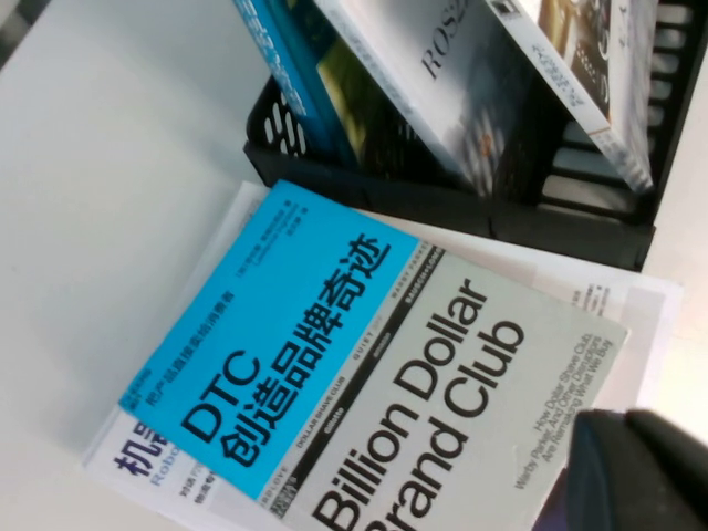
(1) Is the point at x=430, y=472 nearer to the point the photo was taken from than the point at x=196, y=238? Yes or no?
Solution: Yes.
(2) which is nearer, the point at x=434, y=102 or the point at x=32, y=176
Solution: point at x=434, y=102
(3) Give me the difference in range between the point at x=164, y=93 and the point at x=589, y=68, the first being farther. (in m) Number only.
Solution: 0.277
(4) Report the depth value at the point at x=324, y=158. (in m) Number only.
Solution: 0.461
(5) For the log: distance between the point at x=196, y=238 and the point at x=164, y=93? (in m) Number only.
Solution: 0.169
